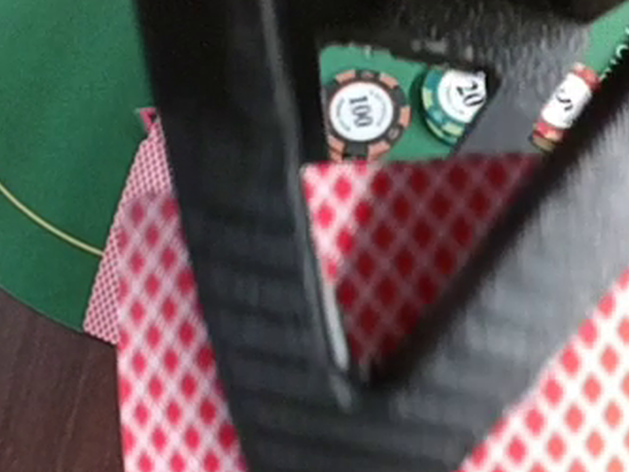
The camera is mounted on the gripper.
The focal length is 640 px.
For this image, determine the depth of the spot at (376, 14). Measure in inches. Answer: 4.3in
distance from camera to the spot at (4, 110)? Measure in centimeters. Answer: 30.3cm
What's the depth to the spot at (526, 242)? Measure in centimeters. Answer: 4.8cm
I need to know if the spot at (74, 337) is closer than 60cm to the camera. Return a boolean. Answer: true
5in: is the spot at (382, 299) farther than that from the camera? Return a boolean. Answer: false
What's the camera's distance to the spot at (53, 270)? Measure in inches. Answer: 11.1in
